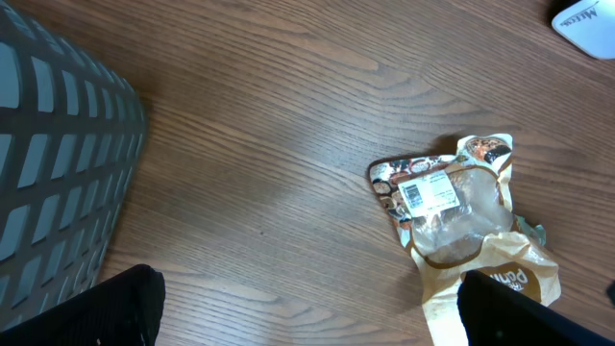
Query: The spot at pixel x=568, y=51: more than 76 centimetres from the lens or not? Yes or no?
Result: No
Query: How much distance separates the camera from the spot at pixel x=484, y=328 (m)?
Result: 0.083 metres
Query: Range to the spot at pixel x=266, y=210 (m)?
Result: 0.345 metres
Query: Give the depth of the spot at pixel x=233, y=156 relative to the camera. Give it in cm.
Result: 33.5 centimetres
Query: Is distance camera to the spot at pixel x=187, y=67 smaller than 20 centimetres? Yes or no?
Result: No
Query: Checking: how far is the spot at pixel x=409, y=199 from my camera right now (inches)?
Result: 13.6 inches
